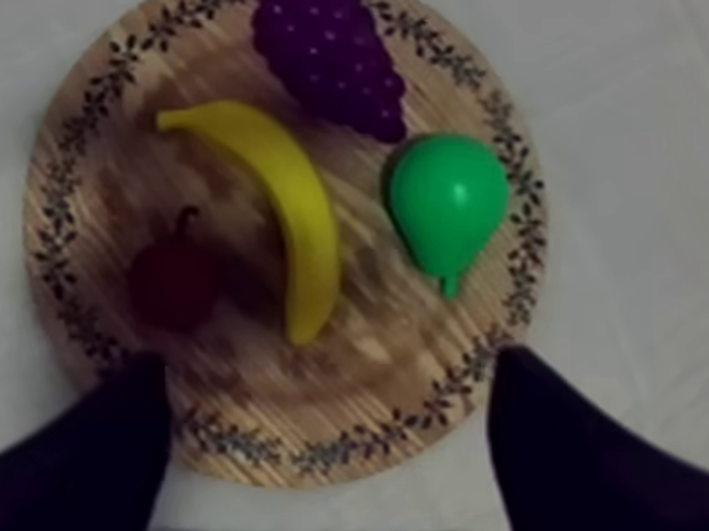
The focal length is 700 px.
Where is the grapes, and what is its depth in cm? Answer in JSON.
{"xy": [327, 42], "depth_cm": 35.2}
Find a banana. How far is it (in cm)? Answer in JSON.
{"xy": [304, 221], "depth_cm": 35.9}
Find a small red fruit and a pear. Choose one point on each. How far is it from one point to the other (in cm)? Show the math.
Small red fruit: at (175, 280), depth ≈ 33.7 cm
Pear: at (447, 198), depth ≈ 36.0 cm
Offset across the image ≈ 14.3 cm
Depth offset = 36.0 - 33.7 = 2.3 cm
Total distance = √(offset across the image² + depth offset²) = √(14.3² + 2.3²) = 14.5 cm
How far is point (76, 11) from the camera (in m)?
0.367
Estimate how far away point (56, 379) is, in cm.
35.3
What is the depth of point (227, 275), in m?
0.381
